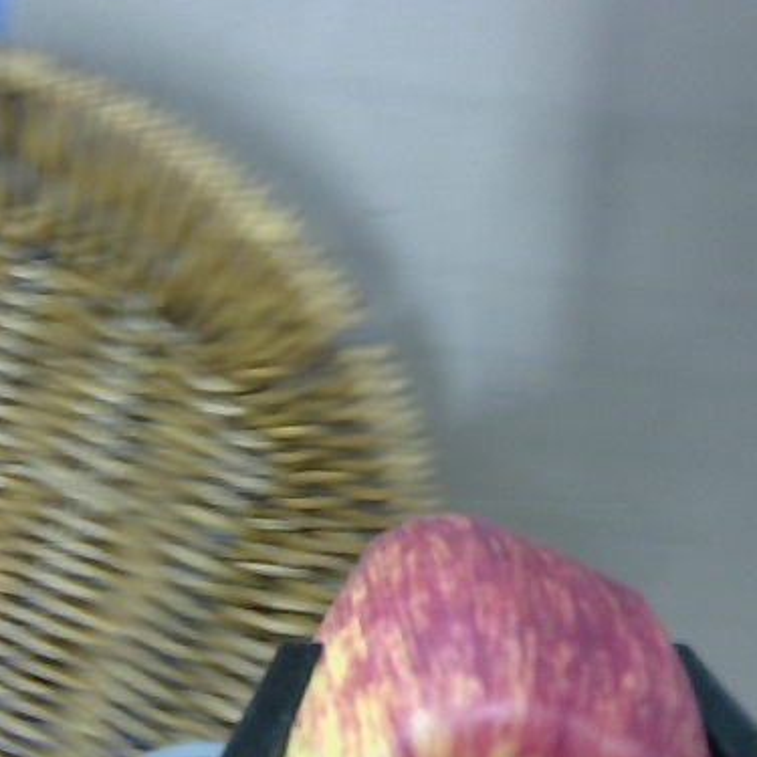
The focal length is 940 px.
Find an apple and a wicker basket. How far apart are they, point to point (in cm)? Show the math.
Apple: pixel (499, 715), depth: about 11.6 cm
Wicker basket: pixel (77, 447), depth: about 23.9 cm
Difference in the image plane: about 9.8 cm
Depth difference = 23.9 - 11.6 = 12.3 cm
Straight-line distance = sqrt(difference in the image plane^2 + depth difference^2) = sqrt(9.8^2 + 12.3^2) = 15.7 cm
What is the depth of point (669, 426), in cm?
24.4
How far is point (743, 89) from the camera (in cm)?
23.7
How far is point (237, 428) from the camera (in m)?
0.24
